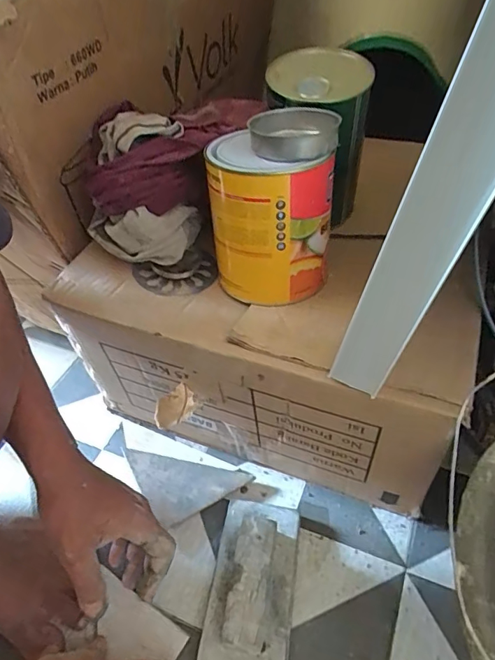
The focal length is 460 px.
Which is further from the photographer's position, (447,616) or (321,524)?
(321,524)

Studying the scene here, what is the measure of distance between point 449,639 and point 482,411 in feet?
0.726

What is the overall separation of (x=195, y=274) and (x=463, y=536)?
328 mm

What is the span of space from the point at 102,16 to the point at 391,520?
1.914 feet

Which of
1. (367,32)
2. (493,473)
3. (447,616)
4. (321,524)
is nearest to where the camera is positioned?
(493,473)

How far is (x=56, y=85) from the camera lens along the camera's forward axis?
16.47 inches

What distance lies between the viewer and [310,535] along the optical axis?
48.7 centimetres

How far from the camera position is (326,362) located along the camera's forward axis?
36.1 cm

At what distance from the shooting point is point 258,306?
0.434 metres

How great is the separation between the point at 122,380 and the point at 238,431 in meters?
0.140

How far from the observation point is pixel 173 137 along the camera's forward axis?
414 mm

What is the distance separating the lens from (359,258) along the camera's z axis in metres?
0.495

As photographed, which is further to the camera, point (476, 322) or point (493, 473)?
point (476, 322)

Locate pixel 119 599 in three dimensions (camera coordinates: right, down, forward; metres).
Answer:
(-0.126, 0.265, 0.447)

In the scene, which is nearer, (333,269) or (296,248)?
(296,248)

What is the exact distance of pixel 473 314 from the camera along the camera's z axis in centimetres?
37.9

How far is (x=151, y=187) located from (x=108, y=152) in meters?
0.066

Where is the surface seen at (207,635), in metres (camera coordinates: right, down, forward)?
(-0.037, 0.282, 0.416)

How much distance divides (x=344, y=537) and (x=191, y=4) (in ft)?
2.066

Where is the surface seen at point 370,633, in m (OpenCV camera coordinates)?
(0.115, 0.286, 0.422)

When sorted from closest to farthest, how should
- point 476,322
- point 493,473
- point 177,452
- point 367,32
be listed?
point 493,473, point 476,322, point 177,452, point 367,32

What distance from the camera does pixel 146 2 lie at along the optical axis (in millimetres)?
482

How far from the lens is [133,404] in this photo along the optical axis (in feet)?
1.791
